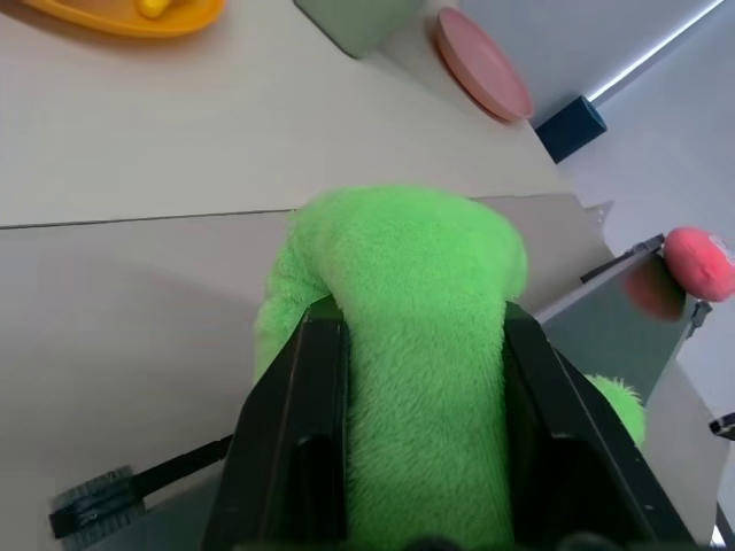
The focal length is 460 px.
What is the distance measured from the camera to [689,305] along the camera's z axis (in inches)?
19.73

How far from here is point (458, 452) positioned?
6.7cm

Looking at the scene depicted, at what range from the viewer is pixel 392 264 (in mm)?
80

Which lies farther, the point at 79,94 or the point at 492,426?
the point at 79,94

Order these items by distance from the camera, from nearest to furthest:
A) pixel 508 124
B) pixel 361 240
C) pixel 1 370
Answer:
pixel 361 240, pixel 1 370, pixel 508 124

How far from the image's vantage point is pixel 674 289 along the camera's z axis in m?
0.494

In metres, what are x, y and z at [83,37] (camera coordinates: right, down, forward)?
(-0.151, -0.128, 0.237)

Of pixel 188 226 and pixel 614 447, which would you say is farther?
pixel 188 226

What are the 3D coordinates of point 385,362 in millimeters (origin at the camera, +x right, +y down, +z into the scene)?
(3, 14, 73)

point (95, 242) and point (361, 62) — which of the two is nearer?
point (95, 242)

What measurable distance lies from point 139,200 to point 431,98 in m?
0.379

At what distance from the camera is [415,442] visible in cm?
6.7

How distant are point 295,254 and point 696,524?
1.718ft

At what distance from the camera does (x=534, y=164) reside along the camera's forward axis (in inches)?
25.41

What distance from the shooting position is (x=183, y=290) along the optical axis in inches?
8.21

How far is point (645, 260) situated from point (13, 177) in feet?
1.774

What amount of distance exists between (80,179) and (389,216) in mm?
179

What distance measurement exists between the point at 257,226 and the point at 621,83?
1.128 m

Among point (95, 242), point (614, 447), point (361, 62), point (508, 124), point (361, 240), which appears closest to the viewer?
point (614, 447)

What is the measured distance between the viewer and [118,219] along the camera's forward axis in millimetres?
204

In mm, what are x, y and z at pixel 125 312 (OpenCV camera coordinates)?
(-101, 15, 187)

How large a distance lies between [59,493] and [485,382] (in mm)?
149

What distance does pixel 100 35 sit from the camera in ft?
0.800
